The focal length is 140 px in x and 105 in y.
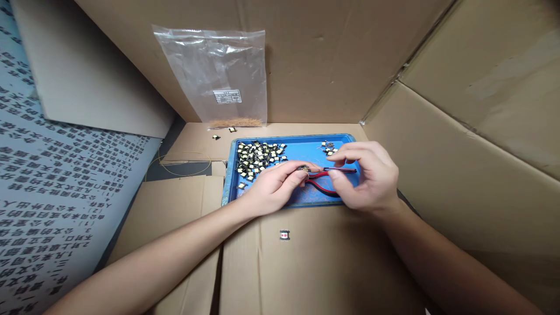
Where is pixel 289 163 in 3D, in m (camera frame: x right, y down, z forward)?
(0.017, 0.011, 0.214)

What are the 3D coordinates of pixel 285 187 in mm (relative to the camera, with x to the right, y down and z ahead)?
(11, 58, 212)

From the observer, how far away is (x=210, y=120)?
0.419 meters

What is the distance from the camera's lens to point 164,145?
15.91 inches

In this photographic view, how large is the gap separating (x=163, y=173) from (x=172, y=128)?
8.28 inches

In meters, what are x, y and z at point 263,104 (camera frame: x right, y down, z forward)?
(-0.038, -0.189, 0.370)

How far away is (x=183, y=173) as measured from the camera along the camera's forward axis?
1.110 ft

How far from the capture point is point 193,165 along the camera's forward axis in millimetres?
359

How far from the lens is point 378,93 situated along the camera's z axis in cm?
34.9

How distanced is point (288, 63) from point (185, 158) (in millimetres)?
385

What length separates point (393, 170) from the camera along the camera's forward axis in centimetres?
16.2

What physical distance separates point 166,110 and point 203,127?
0.135 m

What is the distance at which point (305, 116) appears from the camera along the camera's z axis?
0.420 m

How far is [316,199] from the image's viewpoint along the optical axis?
0.980 ft

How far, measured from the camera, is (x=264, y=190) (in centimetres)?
20.8

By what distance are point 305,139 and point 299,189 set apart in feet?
0.580

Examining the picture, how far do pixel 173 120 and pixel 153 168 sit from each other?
23.9cm

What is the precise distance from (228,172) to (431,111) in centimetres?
41.4
